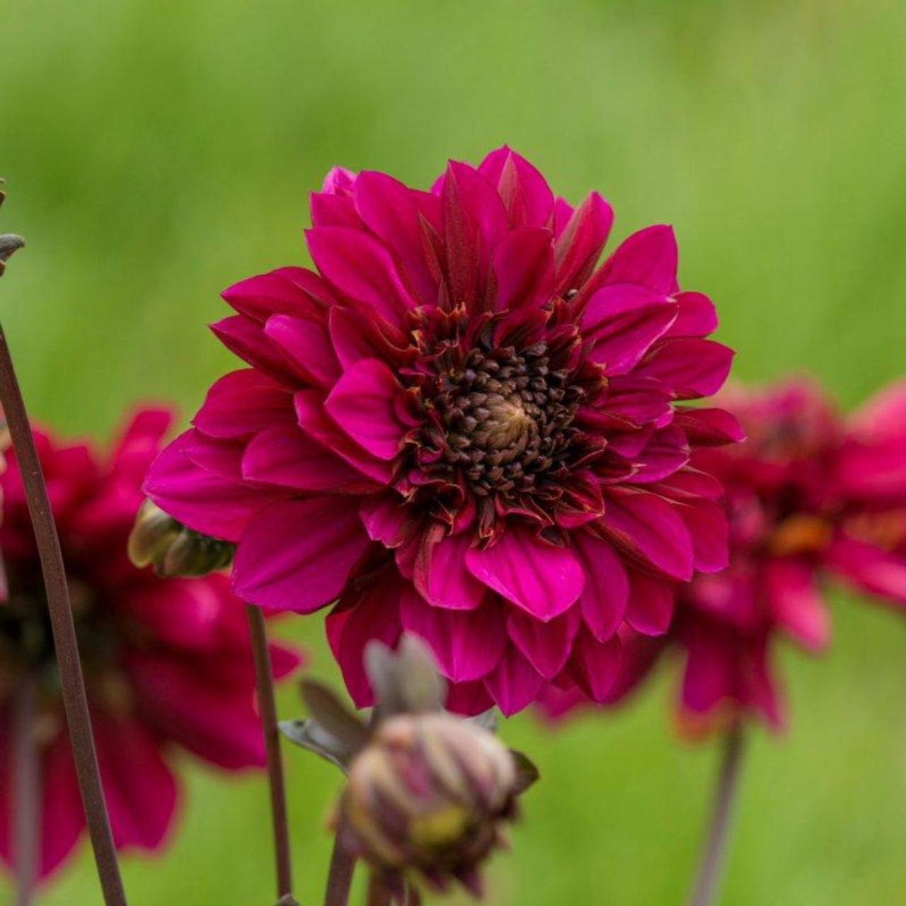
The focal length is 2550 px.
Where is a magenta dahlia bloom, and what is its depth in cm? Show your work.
Location: (463, 433)
Edges: (214, 388), (717, 488)
Apparent span = √((717 − 214)² + (488 − 388)²) = 513 px
Actual span ≈ 9.6 cm
Depth = focal length × actual span / apparent span = 2550 × 9.6 / 513 = 47.7 cm
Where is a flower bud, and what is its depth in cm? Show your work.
Location: (429, 798)
Edges: (345, 844), (513, 754)
Apparent span = √((513 − 345)² + (844 − 754)²) = 191 px
Actual span ≈ 3.0 cm
Depth = focal length × actual span / apparent span = 2550 × 3.0 / 191 = 40.1 cm
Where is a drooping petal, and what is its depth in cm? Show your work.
Location: (298, 553)
Edges: (236, 592), (358, 517)
Apparent span = √((358 − 236)² + (592 − 517)²) = 143 px
Actual span ≈ 2.6 cm
Depth = focal length × actual span / apparent span = 2550 × 2.6 / 143 = 46.4 cm
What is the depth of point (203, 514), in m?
0.47
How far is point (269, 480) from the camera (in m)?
0.45
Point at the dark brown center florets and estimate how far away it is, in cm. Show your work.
Location: (507, 419)
Edges: (491, 492), (524, 350)
Apparent span = √((524 − 491)² + (492 − 350)²) = 146 px
Actual span ≈ 2.9 cm
Depth = focal length × actual span / apparent span = 2550 × 2.9 / 146 = 50.7 cm
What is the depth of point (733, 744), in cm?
67.0
